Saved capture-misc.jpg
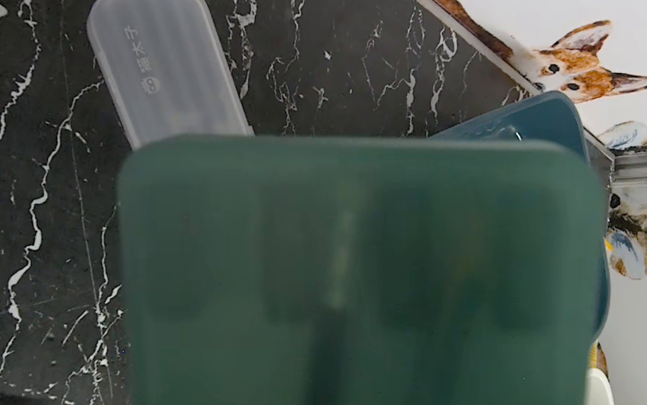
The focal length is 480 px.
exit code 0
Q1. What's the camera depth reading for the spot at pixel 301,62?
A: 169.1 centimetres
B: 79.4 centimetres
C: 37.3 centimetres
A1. C

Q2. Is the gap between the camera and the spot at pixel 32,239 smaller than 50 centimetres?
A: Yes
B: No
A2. A

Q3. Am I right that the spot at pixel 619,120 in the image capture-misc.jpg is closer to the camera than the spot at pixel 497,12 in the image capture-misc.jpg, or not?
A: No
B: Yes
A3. A

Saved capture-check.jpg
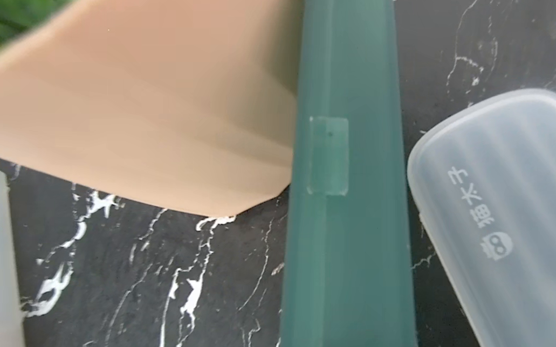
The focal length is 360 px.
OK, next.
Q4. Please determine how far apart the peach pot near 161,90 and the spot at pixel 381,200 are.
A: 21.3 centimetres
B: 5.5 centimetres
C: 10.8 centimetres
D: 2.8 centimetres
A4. B

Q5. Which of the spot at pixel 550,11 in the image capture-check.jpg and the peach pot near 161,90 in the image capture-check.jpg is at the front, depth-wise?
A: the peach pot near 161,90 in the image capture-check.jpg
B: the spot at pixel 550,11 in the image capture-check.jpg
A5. A

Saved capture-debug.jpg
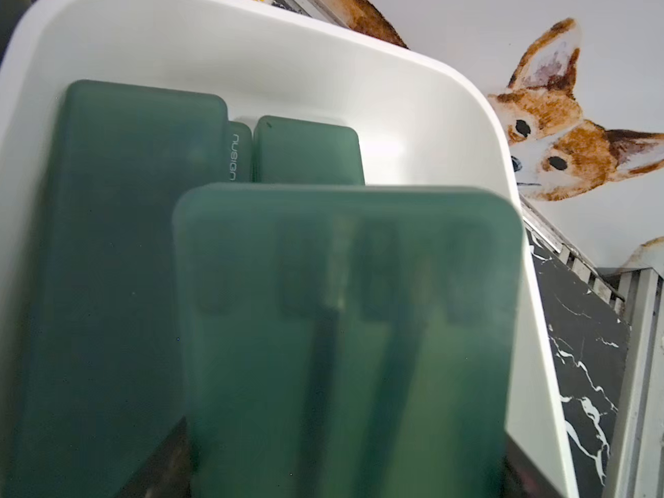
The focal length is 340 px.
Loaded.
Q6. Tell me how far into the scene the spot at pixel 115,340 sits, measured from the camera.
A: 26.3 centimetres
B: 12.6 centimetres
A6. B

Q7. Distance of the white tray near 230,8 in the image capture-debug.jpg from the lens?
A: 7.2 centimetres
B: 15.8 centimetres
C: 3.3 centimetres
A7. B

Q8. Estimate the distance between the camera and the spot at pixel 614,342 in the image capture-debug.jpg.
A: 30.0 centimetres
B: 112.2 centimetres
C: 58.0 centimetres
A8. A

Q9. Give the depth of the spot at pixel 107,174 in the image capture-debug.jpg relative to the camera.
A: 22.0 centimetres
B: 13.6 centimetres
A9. B

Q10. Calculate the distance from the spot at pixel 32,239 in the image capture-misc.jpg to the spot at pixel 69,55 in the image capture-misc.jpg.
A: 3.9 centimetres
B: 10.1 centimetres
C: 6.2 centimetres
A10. B

